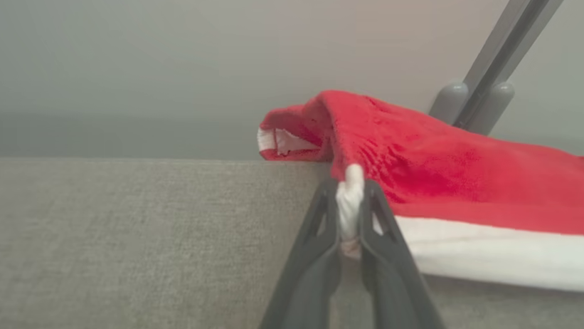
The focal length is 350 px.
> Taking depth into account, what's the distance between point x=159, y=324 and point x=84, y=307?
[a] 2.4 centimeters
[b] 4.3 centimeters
a
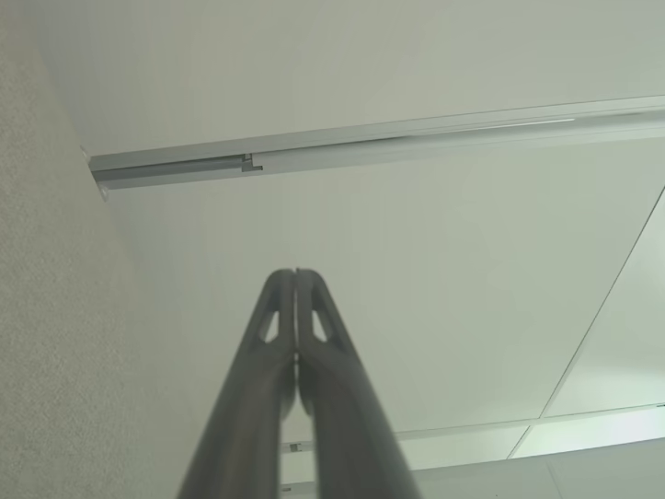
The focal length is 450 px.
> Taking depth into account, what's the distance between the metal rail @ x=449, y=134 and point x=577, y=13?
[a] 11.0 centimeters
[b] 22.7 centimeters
b
